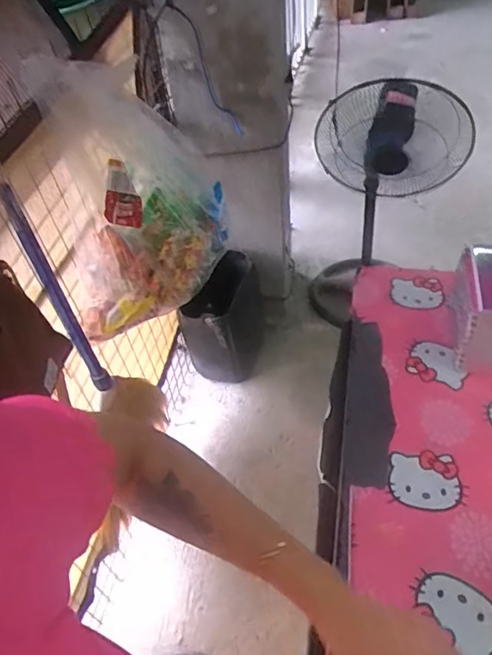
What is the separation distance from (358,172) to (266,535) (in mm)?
1488

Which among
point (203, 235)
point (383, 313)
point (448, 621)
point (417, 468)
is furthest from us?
point (203, 235)

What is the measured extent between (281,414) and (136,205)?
1041 mm

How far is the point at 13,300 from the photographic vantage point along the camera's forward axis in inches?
30.58

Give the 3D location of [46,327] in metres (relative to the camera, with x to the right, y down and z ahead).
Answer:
(-0.308, 0.001, 0.802)

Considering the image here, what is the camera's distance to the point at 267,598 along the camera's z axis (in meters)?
1.40

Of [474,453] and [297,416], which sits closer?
[474,453]

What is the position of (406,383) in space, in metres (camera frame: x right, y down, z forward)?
(0.219, 0.077, 0.709)

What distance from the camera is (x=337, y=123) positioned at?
1.57 meters

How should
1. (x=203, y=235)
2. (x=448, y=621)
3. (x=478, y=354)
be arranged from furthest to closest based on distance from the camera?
1. (x=203, y=235)
2. (x=478, y=354)
3. (x=448, y=621)

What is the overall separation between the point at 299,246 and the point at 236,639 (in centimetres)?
169.9

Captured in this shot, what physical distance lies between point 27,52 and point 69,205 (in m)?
0.30

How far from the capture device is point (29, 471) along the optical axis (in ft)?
0.87

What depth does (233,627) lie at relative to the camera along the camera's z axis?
1.38 metres

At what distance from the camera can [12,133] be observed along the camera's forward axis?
88.5cm

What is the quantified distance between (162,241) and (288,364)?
40.45 inches

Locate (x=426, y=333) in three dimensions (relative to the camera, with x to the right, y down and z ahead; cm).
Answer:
(26.7, 1.0, 77.2)

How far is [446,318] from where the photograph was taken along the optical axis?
0.79 meters

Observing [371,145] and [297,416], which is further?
[297,416]

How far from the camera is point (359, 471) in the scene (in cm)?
62.0

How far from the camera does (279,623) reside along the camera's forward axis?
1.35m

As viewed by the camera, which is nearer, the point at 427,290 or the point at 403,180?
the point at 427,290

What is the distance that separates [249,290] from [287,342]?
10.68 inches
